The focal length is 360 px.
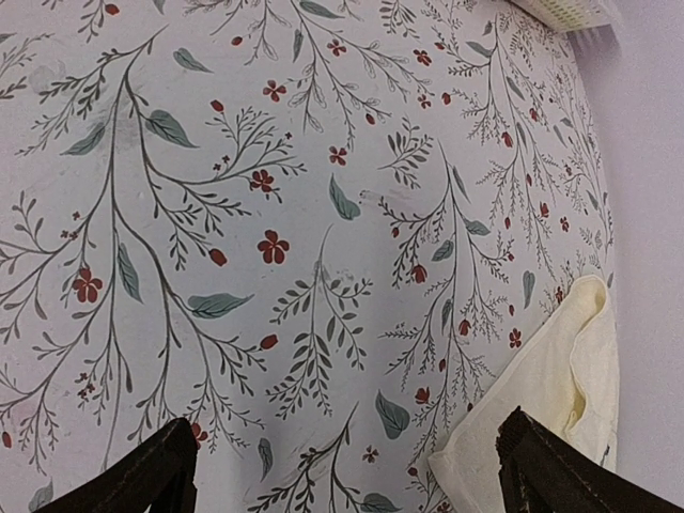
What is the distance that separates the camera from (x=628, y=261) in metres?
0.38

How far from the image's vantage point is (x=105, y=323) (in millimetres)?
142

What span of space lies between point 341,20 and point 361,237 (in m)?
0.16

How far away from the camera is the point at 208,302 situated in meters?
0.17

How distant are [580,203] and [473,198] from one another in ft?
0.62

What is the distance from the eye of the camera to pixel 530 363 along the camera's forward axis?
10.26 inches

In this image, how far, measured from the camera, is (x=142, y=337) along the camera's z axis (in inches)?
5.87

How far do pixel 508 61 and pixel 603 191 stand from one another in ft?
0.70

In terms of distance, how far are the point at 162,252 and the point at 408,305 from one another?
142 mm

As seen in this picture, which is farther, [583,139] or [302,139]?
[583,139]

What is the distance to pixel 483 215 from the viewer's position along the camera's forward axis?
260 mm

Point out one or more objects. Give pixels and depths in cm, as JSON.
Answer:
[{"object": "cream towel", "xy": [545, 397], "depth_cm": 26.9}]

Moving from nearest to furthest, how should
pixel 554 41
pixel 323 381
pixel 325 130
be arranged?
pixel 323 381, pixel 325 130, pixel 554 41

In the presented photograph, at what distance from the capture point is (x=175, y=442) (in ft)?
0.27

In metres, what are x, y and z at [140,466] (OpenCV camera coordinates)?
(-0.046, 0.048, 0.064)

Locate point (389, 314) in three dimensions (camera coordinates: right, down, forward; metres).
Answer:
(0.027, 0.036, 0.210)

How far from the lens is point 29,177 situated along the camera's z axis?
0.426 ft

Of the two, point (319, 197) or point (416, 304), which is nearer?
point (319, 197)
